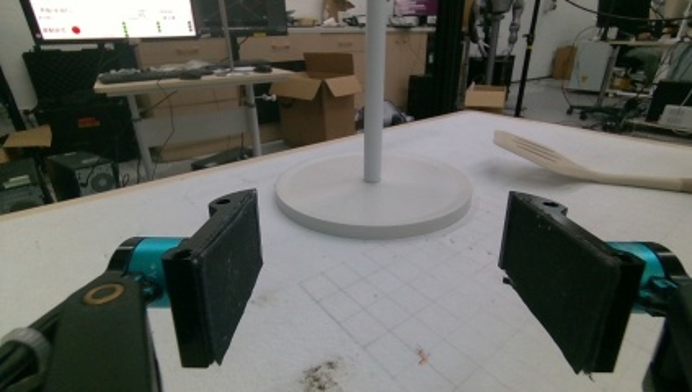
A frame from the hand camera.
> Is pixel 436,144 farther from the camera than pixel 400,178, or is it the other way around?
Pixel 436,144
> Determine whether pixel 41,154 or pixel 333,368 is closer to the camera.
Pixel 333,368
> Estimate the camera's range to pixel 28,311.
23.0 cm
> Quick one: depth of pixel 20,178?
125.7 cm
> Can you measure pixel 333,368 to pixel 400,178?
24.2 cm
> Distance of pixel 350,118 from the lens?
245.0 cm
